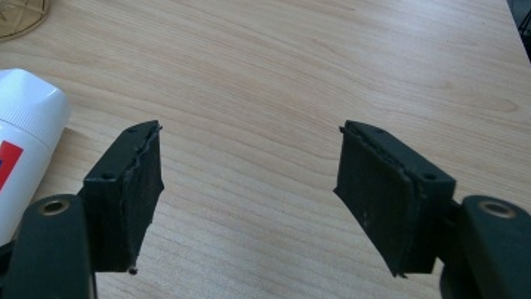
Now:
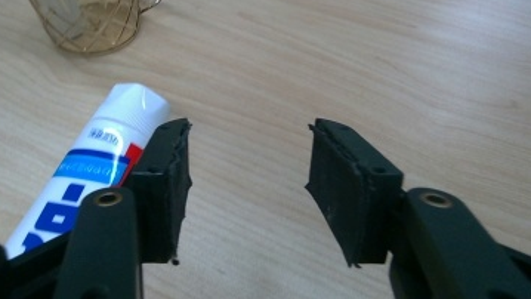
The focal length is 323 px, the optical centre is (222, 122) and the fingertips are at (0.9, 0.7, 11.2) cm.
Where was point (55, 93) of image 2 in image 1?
out of view
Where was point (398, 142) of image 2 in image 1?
[335, 128]
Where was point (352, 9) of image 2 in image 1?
out of view
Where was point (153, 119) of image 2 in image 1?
[38, 111]
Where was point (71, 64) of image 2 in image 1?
out of view
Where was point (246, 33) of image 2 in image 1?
[173, 16]
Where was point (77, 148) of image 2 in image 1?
out of view
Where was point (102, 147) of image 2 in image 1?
out of view
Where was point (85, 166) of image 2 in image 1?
out of view
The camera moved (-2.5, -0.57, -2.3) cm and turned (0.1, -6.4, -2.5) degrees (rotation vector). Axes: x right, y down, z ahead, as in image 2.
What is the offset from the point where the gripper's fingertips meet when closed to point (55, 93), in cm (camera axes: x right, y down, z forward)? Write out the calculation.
Same point in image 1: out of view, so can't triangulate
Depth by eye ~ 21.2 cm
Right of the camera = (x - centre x) * depth / focal length = (55 - 222) * 21.2 / 323 = -11.0 cm
Down from the camera = (y - centre y) * depth / focal length = (93 - 122) * 21.2 / 323 = -1.9 cm
Offset = (right, down, depth) - fingertips = (-11.0, -1.9, 21.2) - (0.9, 0.7, 11.2) = (-11.9, -2.6, 10.0) cm
If I closed now, would that point be between the fingertips? no
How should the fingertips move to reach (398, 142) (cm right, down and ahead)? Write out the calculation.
Same point in image 1: (335, 128)
Lens distortion: small, but there's too little parallax to triangulate reliably
Depth by eye ~ 19.8 cm
Right of the camera = (x - centre x) * depth / focal length = (398 - 222) * 19.8 / 323 = 10.8 cm
Down from the camera = (y - centre y) * depth / focal length = (142 - 122) * 19.8 / 323 = 1.2 cm
Offset = (right, down, depth) - fingertips = (10.8, 1.2, 19.8) - (0.9, 0.7, 11.2) = (9.9, 0.5, 8.6) cm
If I closed now, would that point be between the fingertips? no
